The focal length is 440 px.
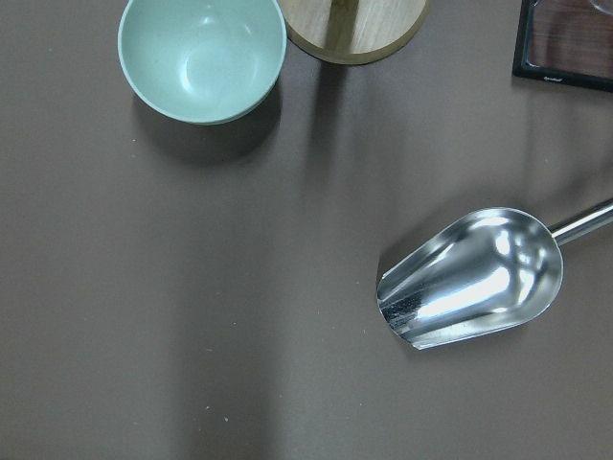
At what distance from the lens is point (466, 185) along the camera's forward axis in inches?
15.66

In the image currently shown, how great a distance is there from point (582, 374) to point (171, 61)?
45.2 centimetres

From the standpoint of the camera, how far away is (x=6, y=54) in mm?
408

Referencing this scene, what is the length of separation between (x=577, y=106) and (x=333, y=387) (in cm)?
33.5

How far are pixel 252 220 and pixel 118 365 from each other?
173 mm

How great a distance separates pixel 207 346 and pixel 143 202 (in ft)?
0.461

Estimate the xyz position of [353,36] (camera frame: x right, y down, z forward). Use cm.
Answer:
(4.1, -17.2, 39.8)

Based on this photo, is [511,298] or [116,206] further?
[116,206]

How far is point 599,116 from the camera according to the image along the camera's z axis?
401mm

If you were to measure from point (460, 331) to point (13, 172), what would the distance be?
1.372 ft

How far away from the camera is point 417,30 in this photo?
1.329ft

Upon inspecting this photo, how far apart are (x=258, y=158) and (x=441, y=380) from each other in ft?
0.835

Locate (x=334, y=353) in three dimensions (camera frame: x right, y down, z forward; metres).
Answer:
(0.024, 0.109, 0.389)

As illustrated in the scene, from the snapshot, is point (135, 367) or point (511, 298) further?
point (135, 367)

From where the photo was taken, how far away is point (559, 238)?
13.88 inches

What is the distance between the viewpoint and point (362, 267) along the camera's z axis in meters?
0.393

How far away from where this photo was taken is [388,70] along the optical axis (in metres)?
0.406

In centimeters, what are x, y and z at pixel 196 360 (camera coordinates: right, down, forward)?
(-9.7, 11.6, 38.9)

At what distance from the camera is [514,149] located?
400mm

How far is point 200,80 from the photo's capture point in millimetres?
395

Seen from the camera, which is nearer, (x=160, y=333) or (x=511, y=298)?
(x=511, y=298)
